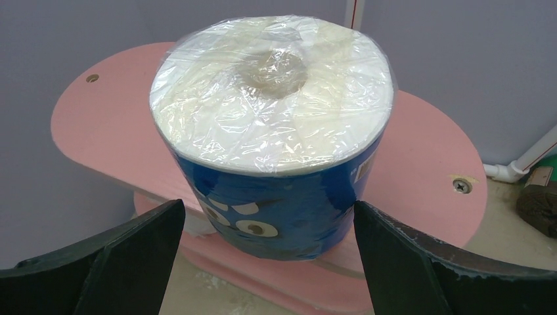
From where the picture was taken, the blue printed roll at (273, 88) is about 11.3 cm away.
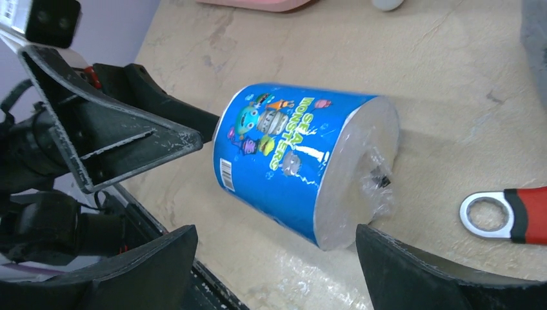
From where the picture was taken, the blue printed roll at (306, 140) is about 16.3 cm away.
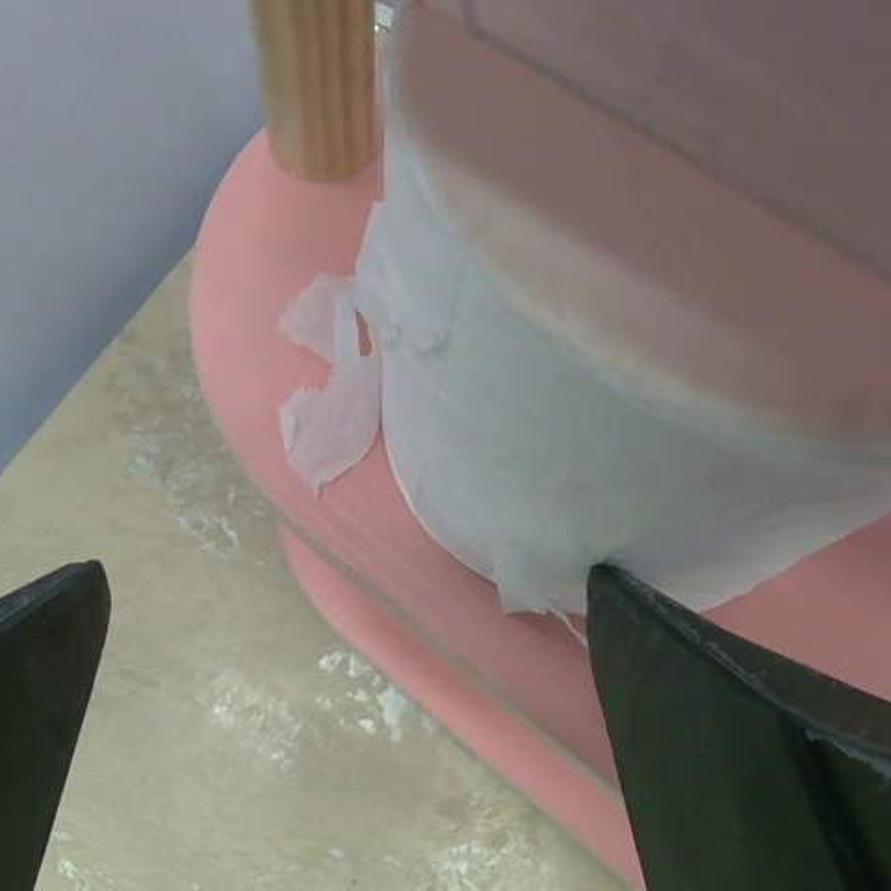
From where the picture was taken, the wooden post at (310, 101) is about 19.8 cm away.
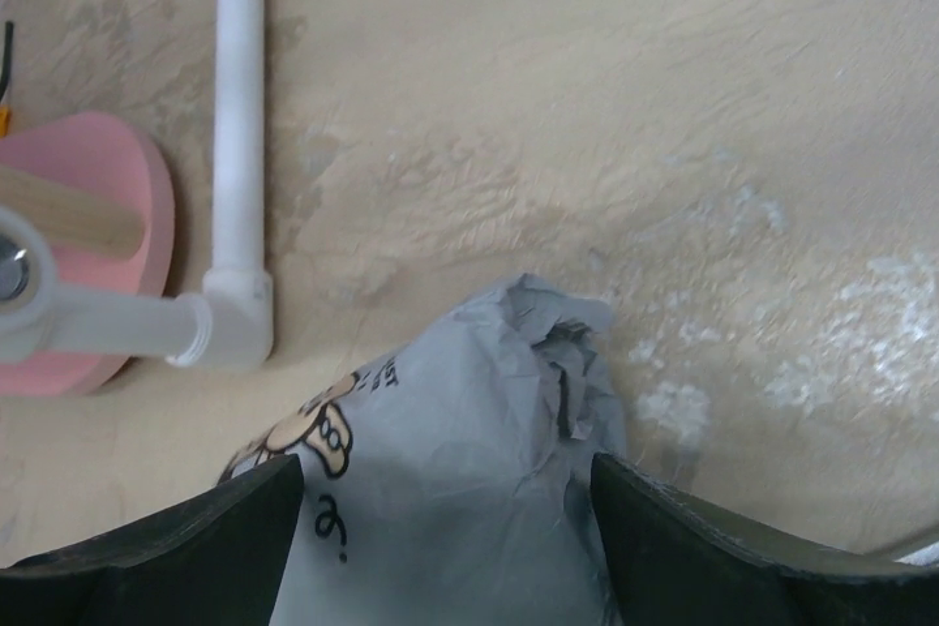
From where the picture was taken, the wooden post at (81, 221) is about 28.0 cm away.
